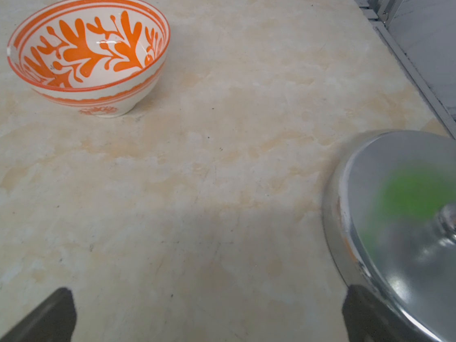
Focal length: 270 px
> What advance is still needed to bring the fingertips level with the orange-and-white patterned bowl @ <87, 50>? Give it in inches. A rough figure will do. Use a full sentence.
Counting only the direction the gripper points, the orange-and-white patterned bowl @ <87, 50> is ahead of the jaw tips by 7 inches.
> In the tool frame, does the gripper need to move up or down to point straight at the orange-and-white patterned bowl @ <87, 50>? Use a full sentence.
In gripper coordinates, the vertical direction toward the orange-and-white patterned bowl @ <87, 50> is up.
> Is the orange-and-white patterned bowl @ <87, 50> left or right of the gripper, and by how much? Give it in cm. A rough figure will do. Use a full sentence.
I need to move sideways to line up with the orange-and-white patterned bowl @ <87, 50>, and the move is 11 centimeters left.
